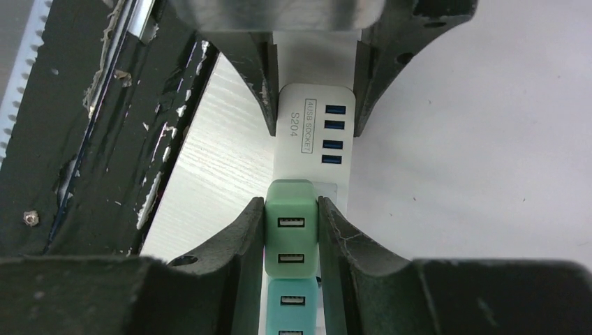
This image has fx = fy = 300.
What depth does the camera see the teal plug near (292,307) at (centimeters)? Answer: 15.1 centimeters
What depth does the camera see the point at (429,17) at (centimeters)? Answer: 9.7 centimeters
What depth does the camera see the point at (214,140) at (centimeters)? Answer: 22.1 centimeters
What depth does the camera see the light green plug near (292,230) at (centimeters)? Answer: 13.8 centimeters
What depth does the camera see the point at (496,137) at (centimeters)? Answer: 21.5 centimeters
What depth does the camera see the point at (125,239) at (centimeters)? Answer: 22.8 centimeters
